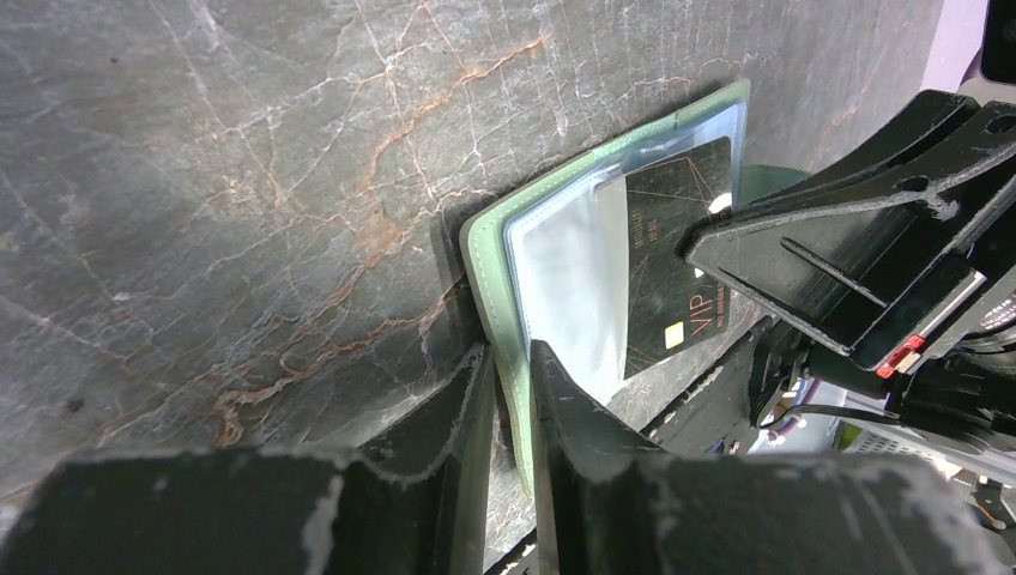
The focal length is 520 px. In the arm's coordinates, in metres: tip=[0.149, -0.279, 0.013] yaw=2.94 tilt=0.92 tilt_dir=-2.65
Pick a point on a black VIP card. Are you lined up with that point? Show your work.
Black VIP card: at (678, 300)
Where the gripper would land if lowered vertically: (491, 345)
Gap right in the picture ~ 0.087 m
Gap up in the picture ~ -0.006 m, ignoring height (the point only appears above the landing spot because of the viewpoint)
Picture right, in the arm's axes = (cos(yaw), sin(yaw)) = (cos(2.94), sin(2.94)) = (-0.980, 0.200)
Picture up, in the arm's axes = (-sin(yaw), cos(yaw)) = (-0.200, -0.980)
Move = gap right * picture right + gap up * picture up = 0.087 * (-0.980, 0.200) + (-0.006) * (-0.200, -0.980) = (-0.084, 0.023) m
Target = tip + move = (0.149, -0.279) + (-0.084, 0.023) = (0.065, -0.256) m
Distance to move = sqrt((-0.084)**2 + 0.023**2) = 0.087 m
Lined up (within 0.02 m)? 0.087 >= 0.02, so no
